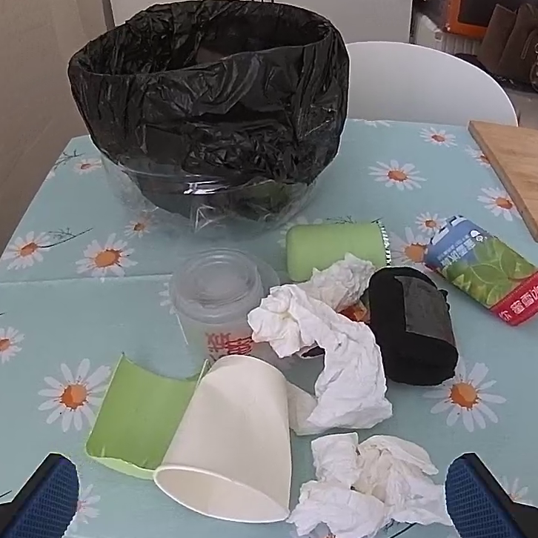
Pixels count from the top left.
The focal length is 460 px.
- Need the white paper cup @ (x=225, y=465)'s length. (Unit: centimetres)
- around 10.4 cm
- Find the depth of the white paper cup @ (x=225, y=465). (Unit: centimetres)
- It's roughly 24.0 cm from the lens.
